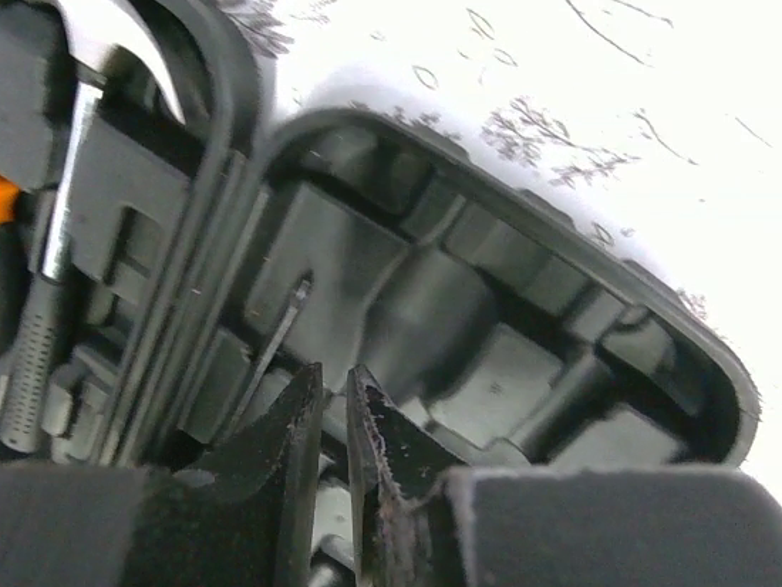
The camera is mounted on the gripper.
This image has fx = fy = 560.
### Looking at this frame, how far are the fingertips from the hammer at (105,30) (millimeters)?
114

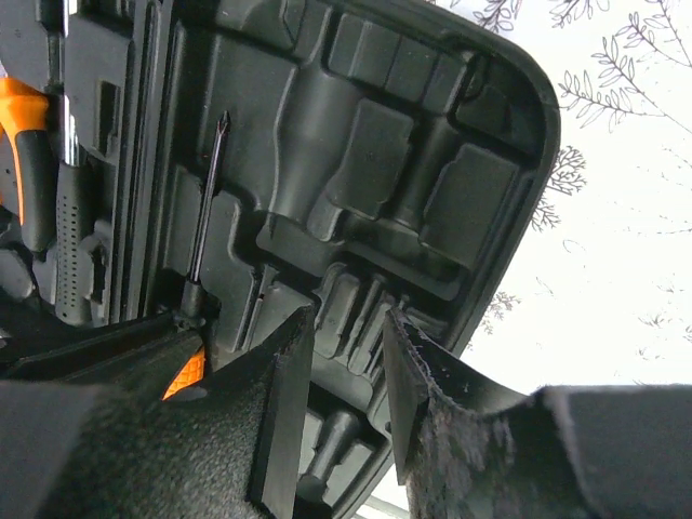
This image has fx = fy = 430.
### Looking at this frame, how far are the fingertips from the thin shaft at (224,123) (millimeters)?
91

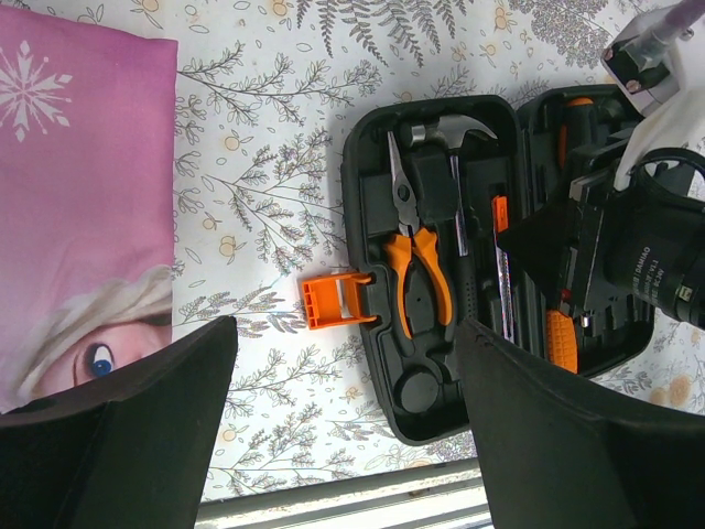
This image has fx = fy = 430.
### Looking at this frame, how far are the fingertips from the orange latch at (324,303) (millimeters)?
164

